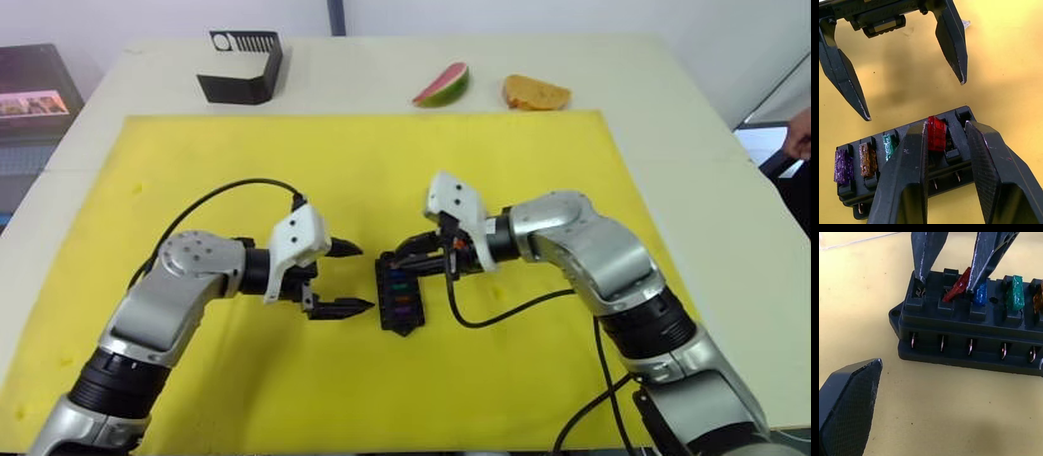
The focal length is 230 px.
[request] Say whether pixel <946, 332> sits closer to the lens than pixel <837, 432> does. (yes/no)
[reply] No.
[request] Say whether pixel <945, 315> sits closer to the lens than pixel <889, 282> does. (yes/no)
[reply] Yes.
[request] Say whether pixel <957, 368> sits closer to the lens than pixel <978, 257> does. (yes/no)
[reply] No.
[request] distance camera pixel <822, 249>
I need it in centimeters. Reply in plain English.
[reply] Its depth is about 19.2 centimeters.
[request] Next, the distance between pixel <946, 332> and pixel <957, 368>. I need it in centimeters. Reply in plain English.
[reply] Close to 2.5 centimeters.
